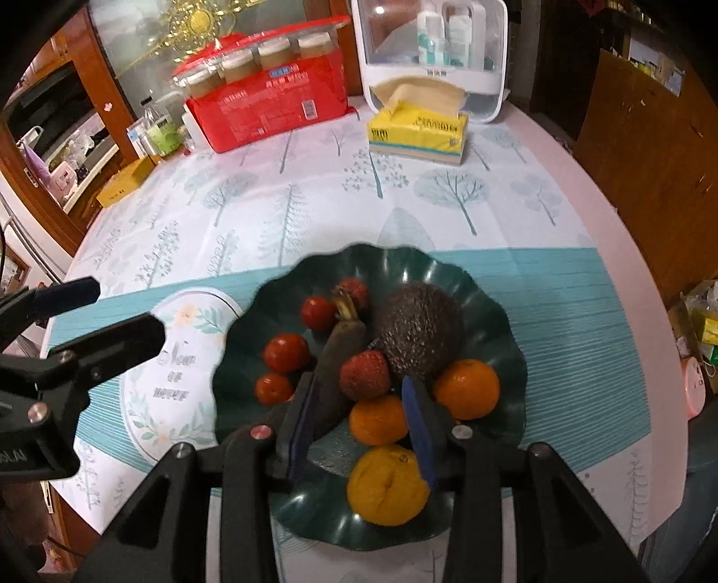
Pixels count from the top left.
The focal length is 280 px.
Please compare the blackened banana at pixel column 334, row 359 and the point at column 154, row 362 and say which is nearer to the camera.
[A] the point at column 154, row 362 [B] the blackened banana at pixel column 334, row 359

B

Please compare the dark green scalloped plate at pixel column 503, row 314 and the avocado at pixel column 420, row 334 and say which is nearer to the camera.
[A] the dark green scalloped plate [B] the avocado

B

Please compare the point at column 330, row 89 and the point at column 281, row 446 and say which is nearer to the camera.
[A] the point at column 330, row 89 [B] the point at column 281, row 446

B

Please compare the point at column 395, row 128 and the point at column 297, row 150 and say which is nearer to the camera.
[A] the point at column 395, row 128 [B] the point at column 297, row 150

A

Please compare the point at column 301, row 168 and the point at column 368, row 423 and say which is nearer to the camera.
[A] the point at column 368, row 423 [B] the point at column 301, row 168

A

